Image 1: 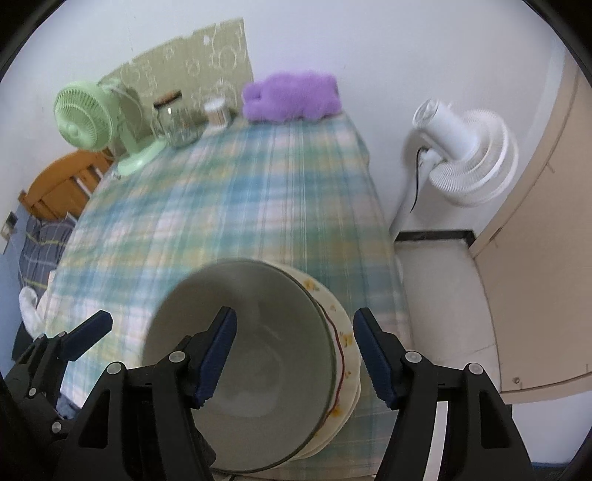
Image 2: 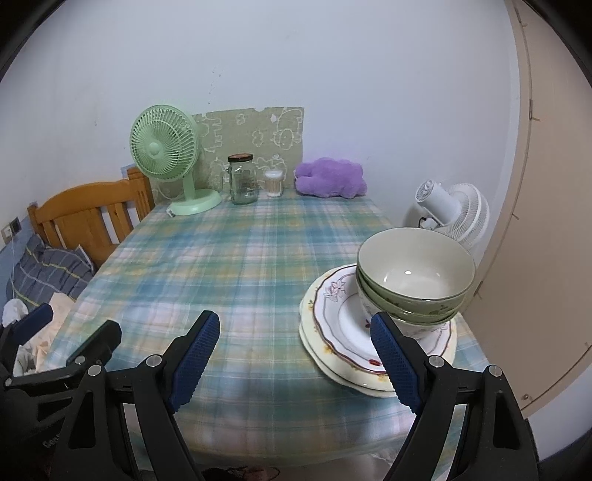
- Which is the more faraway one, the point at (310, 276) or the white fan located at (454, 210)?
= white fan located at (454, 210)
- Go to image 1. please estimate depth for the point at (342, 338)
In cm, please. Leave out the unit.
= 18.6
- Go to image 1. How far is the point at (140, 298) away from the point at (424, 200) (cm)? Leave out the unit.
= 99.8
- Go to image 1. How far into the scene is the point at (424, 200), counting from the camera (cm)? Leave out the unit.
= 83.1
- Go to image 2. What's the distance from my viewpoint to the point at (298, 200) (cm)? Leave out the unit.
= 66.1
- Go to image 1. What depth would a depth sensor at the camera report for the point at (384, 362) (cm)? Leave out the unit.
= 7.3
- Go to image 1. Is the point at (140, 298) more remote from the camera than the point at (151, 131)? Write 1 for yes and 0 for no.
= 0
